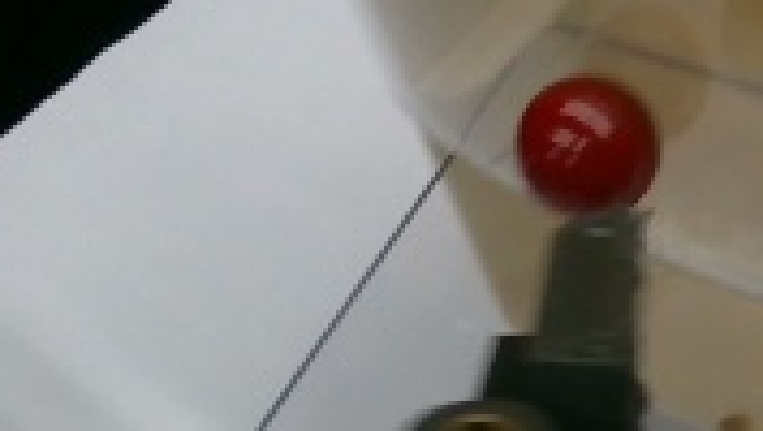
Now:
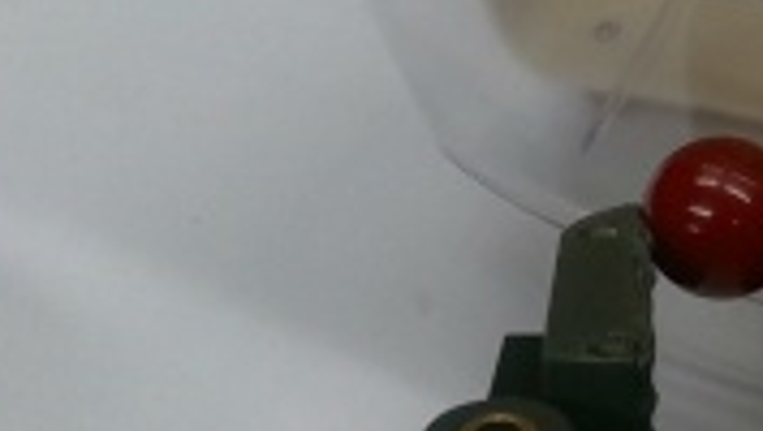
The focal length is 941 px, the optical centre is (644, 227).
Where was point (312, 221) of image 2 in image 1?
[357, 426]
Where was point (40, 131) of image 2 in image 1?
[168, 316]
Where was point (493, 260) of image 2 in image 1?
out of view
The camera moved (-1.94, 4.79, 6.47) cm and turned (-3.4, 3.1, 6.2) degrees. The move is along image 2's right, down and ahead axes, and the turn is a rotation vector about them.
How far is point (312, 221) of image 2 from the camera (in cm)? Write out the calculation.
In image 1: (357, 426)
Lens distortion: small
Without the rotation = (357, 426) rotated by (3.4, -3.1, -6.2) degrees = (325, 404)
Parallax in y = 404 − 221 = 183 px
Pixels from centre = 404 − 227 = 177 px
Depth = (focal length × move down − pixels from centre × move ahead) / parallax = (941 × 4.79 − 177 × 6.47) / 183 = (4507.39 − 1145.19) / 183 = 3362.2 / 183 = 18.4 cm
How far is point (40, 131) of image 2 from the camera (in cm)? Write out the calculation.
In image 1: (168, 316)
Lens distortion: small
Without the rotation = (168, 316) rotated by (3.4, -3.1, -6.2) degrees = (115, 317)
Parallax in y = 317 − 131 = 186 px
Pixels from centre = 317 − 227 = 90 px
Depth = (focal length × move down − pixels from centre × move ahead) / parallax = (941 × 4.79 − 90 × 6.47) / 186 = (4507.39 − 582.3) / 186 = 3925.09 / 186 = 21.1 cm
